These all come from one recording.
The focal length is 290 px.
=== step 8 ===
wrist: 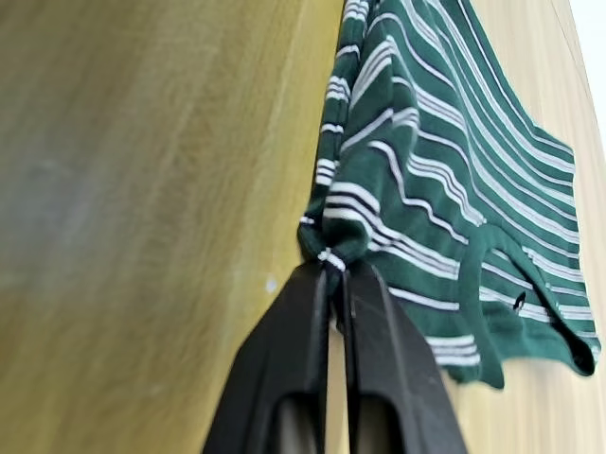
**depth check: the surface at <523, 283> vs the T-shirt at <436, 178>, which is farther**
Probably the surface at <523, 283>.

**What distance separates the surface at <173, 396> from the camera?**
Somewhere near 8.3 centimeters.

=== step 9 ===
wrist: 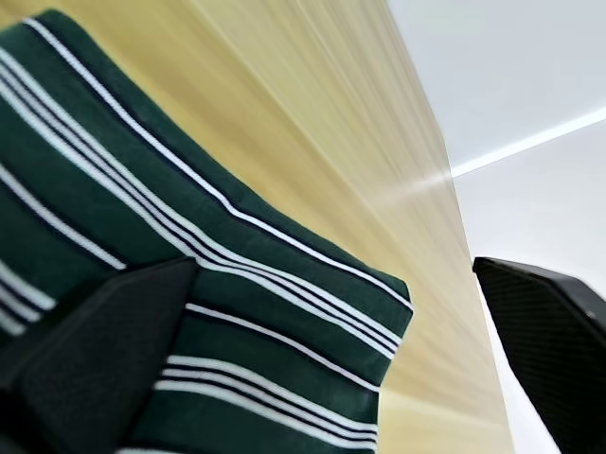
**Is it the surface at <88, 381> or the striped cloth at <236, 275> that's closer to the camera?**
The nearer one is the surface at <88, 381>.

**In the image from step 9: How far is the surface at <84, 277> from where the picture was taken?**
It's 6.1 centimeters away.

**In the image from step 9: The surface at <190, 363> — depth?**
Maybe 7.1 centimeters.

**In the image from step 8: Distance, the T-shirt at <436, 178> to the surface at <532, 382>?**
~17.0 centimeters

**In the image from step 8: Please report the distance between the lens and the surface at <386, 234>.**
Roughly 12.6 centimeters.

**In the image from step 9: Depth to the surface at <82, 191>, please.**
It's 7.6 centimeters away.

